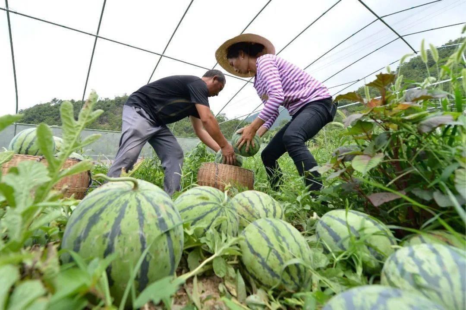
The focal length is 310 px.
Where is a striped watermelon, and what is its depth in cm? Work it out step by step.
Location: (127, 232)
Endpoints: (71, 214), (181, 249)
Size in the image = √((181 - 71)² + (249 - 214)²) = 115 px
Physical size ≈ 23.4 cm
Depth = focal length × physical size / size in the image = 310 × 23.4 / 115 = 63.1 cm
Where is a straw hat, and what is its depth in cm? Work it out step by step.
Location: (242, 39)
Endpoints: (216, 61), (268, 40)
Size in the image = √((268 - 216)² + (61 - 40)²) = 56 px
Physical size ≈ 42.8 cm
Depth = focal length × physical size / size in the image = 310 × 42.8 / 56 = 236.9 cm
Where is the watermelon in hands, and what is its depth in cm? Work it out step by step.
Location: (244, 146)
Endpoints: (231, 143), (259, 148)
Size in the image = √((259 - 231)² + (148 - 143)²) = 28 px
Physical size ≈ 18.7 cm
Depth = focal length × physical size / size in the image = 310 × 18.7 / 28 = 207.0 cm
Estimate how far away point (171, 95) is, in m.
2.24
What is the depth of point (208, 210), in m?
0.81
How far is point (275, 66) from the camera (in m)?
1.73
